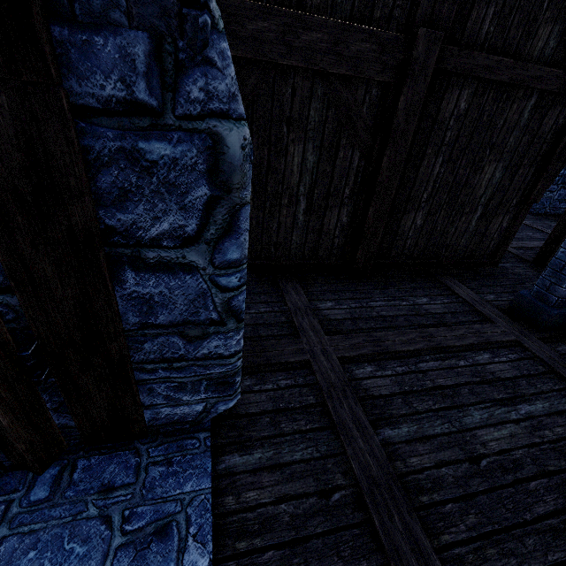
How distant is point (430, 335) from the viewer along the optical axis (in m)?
3.69

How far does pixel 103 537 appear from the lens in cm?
169

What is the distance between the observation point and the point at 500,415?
2797 millimetres

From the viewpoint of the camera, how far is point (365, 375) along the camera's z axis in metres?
3.04

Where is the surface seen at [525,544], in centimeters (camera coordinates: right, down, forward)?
(165, 178, 192)

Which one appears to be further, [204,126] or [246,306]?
[246,306]

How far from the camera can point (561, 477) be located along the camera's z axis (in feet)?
7.68

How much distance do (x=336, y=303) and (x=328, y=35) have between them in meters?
3.17

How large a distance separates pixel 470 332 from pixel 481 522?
7.88 feet

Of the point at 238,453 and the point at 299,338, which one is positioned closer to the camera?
the point at 238,453

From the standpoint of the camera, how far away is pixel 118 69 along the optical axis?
1.04 meters

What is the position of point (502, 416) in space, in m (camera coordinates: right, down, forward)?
(2.17, 1.31, 2.79)

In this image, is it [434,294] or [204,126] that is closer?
[204,126]

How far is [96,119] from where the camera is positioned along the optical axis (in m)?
1.10

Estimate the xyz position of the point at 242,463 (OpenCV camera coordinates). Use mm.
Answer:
(-307, 1378, 2156)

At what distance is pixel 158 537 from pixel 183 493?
0.24 m

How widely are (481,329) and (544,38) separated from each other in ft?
12.5

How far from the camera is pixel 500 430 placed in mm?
2652

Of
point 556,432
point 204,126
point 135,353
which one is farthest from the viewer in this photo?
point 556,432

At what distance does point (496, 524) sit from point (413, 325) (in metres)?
2.25

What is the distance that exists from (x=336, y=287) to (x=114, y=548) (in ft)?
12.2

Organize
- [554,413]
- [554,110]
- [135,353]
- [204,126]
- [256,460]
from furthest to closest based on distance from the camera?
1. [554,110]
2. [554,413]
3. [256,460]
4. [135,353]
5. [204,126]

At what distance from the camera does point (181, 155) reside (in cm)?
123
